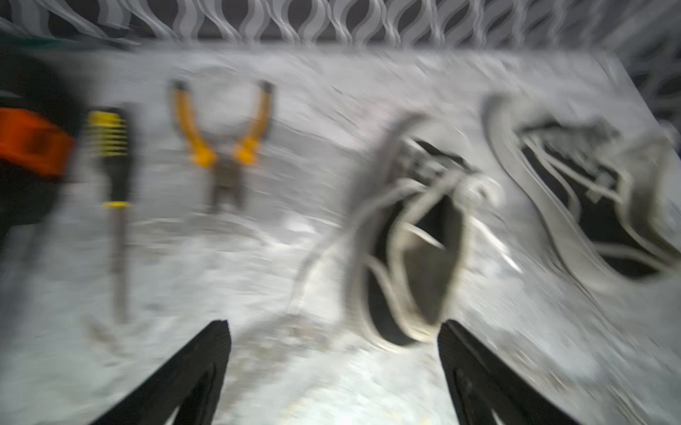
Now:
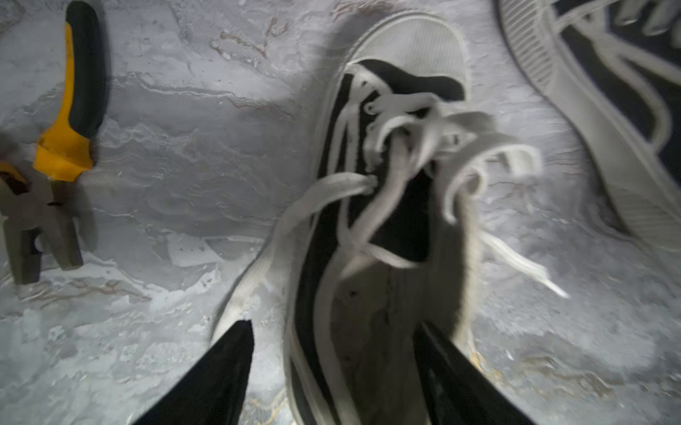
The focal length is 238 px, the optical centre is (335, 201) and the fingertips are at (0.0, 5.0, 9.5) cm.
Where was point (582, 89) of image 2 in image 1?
[534, 179]
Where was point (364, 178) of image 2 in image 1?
[422, 185]
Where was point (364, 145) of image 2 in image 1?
[419, 173]
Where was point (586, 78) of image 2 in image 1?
[535, 174]
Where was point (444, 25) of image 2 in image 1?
[457, 130]
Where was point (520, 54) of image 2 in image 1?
[499, 154]
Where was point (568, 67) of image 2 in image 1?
[526, 166]
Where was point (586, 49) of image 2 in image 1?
[534, 158]
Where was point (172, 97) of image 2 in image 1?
[302, 136]
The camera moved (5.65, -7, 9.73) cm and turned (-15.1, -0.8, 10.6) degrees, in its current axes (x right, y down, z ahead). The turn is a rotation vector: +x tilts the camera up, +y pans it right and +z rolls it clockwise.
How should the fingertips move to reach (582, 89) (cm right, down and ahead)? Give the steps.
Same point in image 1: (534, 179)
Lens distortion: small
With the camera's turn undone = (534, 179) rotated by (15.1, 0.8, -10.6) degrees = (543, 71)
Parallax in x = 543 - 582 = -39 px
Pixels from centre = 543 - 335 = 208 px
Depth = (focal length × move right - pixels from centre × move ahead) / parallax = (238 × 5.65 - 208 × 9.73) / (-39) = (1344.7 - 2023.84) / (-39) = -679.14 / (-39) = 17.4 cm
Right of the camera ≈ 18.2 cm
Down from the camera ≈ -7.7 cm
From the fingertips = (right, down, depth) - fingertips = (18.2, -7.7, 17.4) - (0.0, 5.0, 9.5) = (18.2, -12.7, 7.9) cm
Between the fingers? no
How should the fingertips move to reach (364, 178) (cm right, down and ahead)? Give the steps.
Same point in image 1: (422, 185)
Lens distortion: small
With the camera's turn undone = (422, 185) rotated by (15.1, 0.8, -10.6) degrees = (421, 102)
Parallax in y = 102 - 178 = -76 px
Pixels from centre = 102 - 201 = -99 px
Depth = (focal length × move down - pixels from centre × move ahead) / parallax = (238 × (-7) - (-99) × 9.73) / (-76) = (-1666 - (-963.27)) / (-76) = -702.73 / (-76) = 9.2 cm
Right of the camera = (x - centre x) × depth / focal length = (364 - 335) × 9.2 / 238 = 1.1 cm
Down from the camera = (y - centre y) × depth / focal length = (178 - 201) × 9.2 / 238 = -0.9 cm
From the fingertips = (right, down, depth) - fingertips = (1.1, -0.9, 9.2) - (0.0, 5.0, 9.5) = (1.1, -5.9, -0.3) cm
Between the fingers? no
